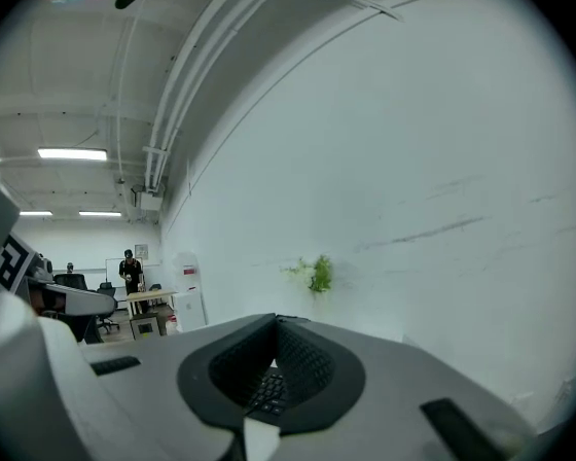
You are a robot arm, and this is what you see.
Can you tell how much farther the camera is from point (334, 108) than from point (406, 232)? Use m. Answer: 0.149 m
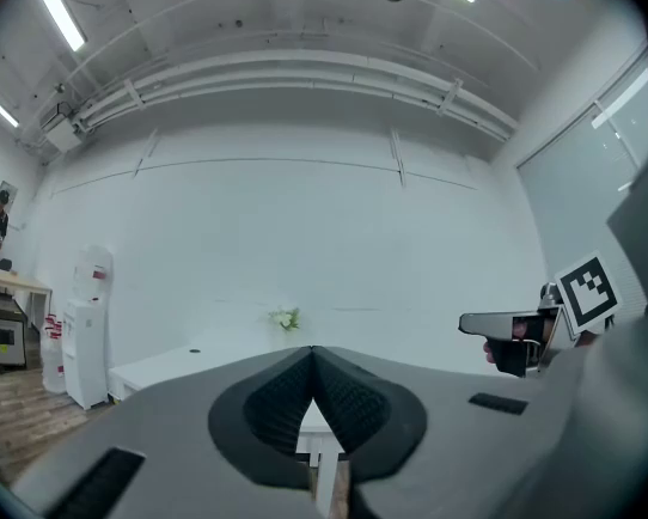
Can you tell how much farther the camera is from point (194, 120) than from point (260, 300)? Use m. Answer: 0.299 m
